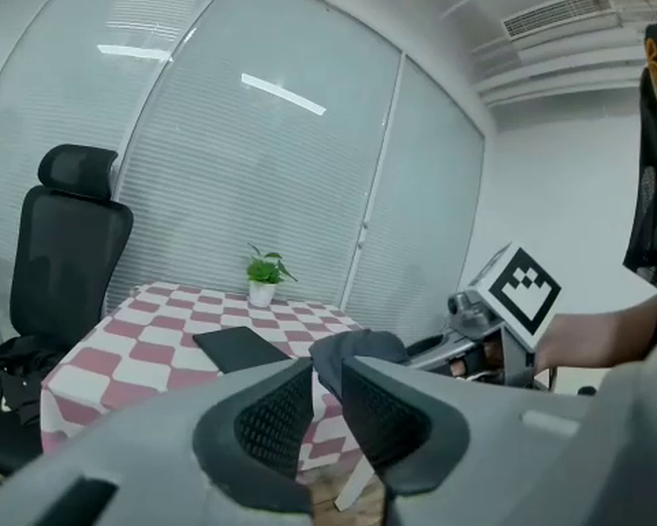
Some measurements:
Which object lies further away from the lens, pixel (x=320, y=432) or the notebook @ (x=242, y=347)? notebook @ (x=242, y=347)
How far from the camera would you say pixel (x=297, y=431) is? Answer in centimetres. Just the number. 8.8
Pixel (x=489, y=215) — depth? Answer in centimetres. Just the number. 145.2
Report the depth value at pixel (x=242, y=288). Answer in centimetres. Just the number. 83.8
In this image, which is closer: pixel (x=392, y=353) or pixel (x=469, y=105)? pixel (x=392, y=353)
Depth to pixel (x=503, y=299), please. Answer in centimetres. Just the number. 12.8
